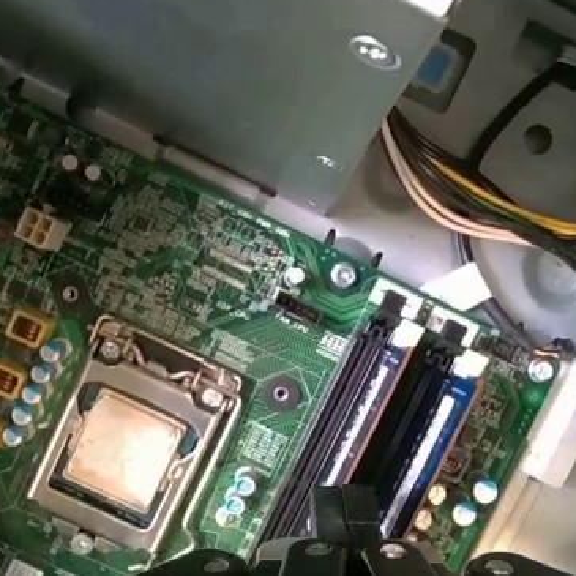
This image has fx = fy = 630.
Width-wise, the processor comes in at 0.031 meters.
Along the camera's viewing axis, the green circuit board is 0.201 meters out.
